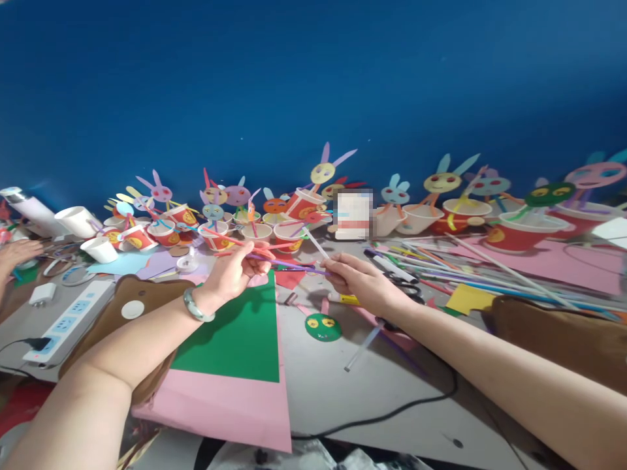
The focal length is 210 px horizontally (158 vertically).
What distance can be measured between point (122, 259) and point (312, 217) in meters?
0.50

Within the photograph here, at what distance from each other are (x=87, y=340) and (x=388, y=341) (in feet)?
1.56

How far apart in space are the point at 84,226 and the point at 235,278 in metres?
0.48

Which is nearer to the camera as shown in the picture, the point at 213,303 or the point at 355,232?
the point at 213,303

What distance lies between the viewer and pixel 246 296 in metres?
0.39

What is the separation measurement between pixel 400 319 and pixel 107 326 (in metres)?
0.43

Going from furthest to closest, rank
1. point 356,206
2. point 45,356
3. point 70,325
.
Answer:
point 356,206
point 70,325
point 45,356

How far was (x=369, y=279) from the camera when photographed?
0.31m

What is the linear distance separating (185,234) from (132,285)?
252 mm

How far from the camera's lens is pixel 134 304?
0.27 meters

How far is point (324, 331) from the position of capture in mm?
370

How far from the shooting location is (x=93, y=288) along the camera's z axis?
0.31 meters

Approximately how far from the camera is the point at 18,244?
0.30m

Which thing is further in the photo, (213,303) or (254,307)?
(254,307)

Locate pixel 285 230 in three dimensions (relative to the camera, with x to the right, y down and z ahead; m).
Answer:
(-0.059, -0.014, 0.492)

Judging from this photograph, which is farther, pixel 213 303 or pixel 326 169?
pixel 326 169

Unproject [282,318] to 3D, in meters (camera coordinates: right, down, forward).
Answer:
(-0.050, 0.191, 0.370)

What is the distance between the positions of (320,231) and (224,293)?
0.37m

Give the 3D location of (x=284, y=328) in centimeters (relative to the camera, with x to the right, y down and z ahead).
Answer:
(-4.5, 20.4, 35.3)

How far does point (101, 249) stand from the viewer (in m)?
0.37

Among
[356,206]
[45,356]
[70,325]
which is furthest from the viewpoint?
[356,206]

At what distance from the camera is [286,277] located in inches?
17.52

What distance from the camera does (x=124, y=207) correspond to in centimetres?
39.5
